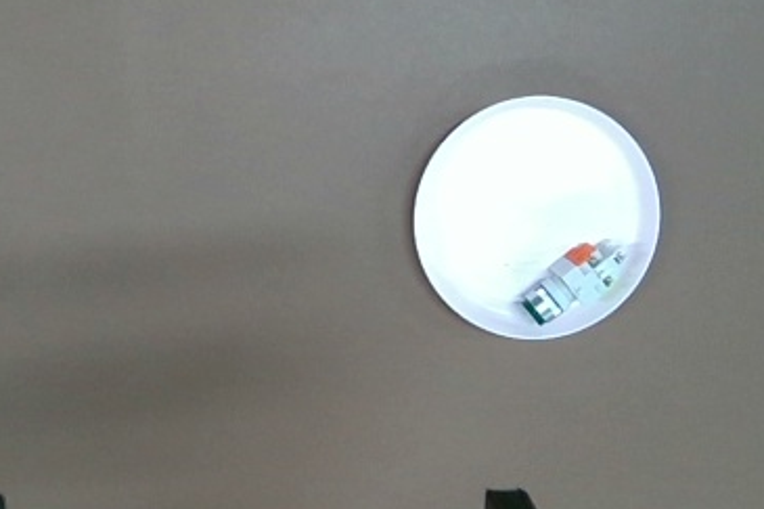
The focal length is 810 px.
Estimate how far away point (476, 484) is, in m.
0.652
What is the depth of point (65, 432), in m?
0.657
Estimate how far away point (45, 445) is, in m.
0.659
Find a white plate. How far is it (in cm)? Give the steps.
Location: (538, 176)
Opposite edges: (415, 217), (660, 217)
Span in the image = 660 − 415 = 245 px
Real span ≈ 18.4 cm
Depth = focal length × real span ÷ span in the image = 810 × 18.4 ÷ 245 = 60.8 cm
